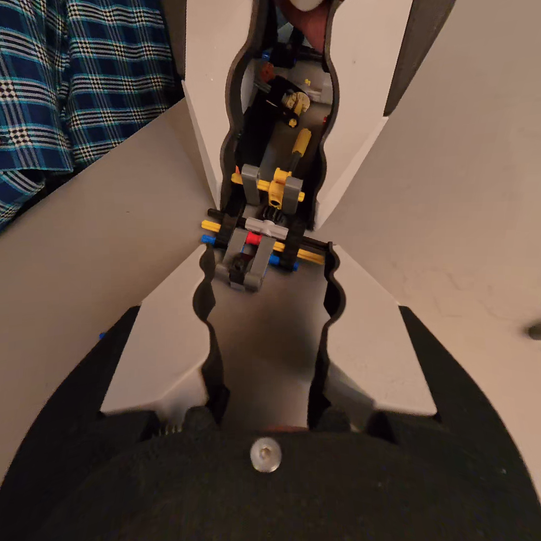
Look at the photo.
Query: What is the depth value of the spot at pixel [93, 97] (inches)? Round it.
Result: It's about 7 in away.
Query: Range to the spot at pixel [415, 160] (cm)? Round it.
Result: 17 cm, roughly.
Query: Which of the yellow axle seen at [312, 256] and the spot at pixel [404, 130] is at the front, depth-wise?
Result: That would be the yellow axle seen at [312, 256].
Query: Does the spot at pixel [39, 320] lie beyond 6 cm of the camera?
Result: Yep
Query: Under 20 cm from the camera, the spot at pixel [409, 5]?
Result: Yep
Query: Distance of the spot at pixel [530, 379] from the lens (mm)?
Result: The depth is 140 mm.
